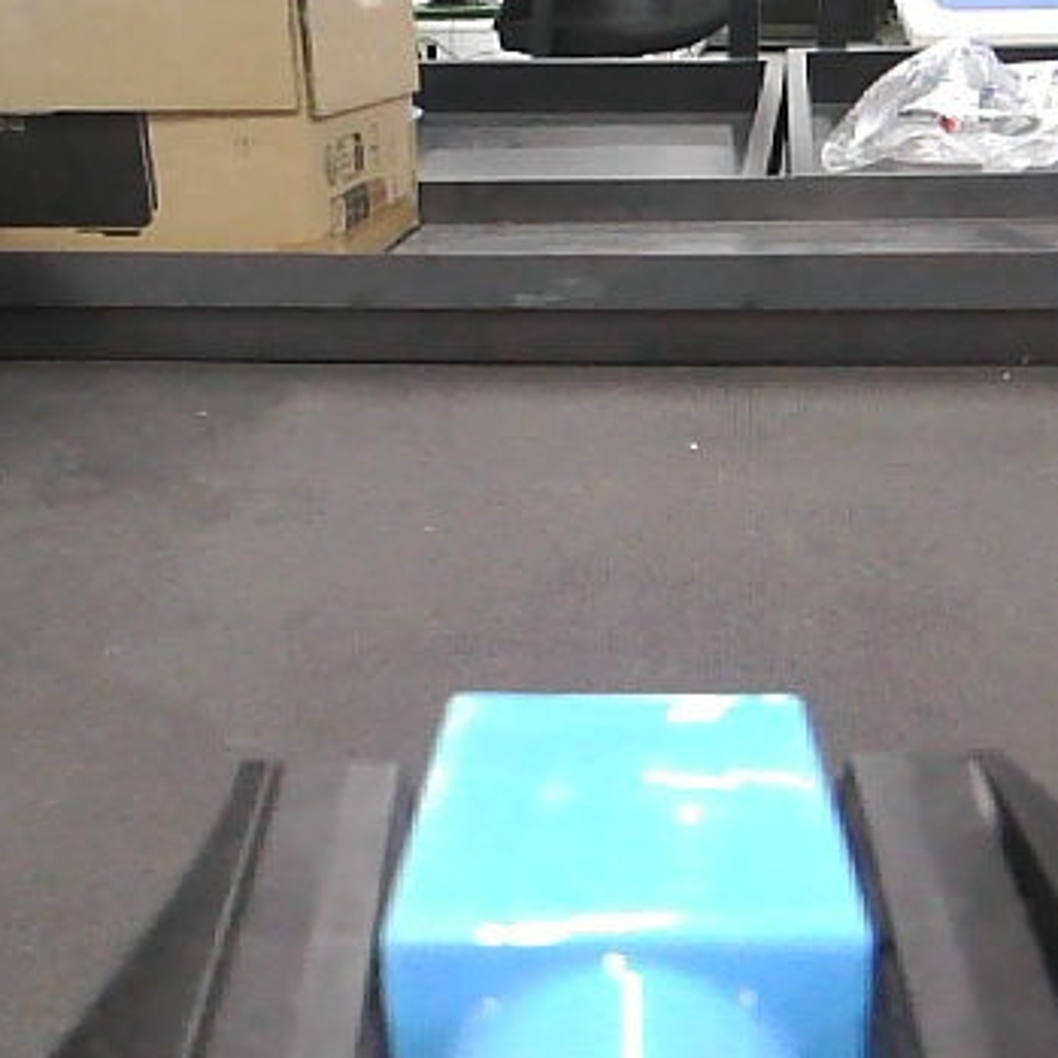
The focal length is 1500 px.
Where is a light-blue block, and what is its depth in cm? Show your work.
Position in the image: (629, 941)
Opposite edges: (383, 965), (871, 965)
Span in the image = 871 - 383 = 488 px
Real span ≈ 2.8 cm
Distance = focal length · real span / span in the image = 1500 · 2.8 / 488 = 8.6 cm
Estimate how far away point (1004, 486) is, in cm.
81.3
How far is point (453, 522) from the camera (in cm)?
80.3
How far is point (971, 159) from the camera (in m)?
1.259
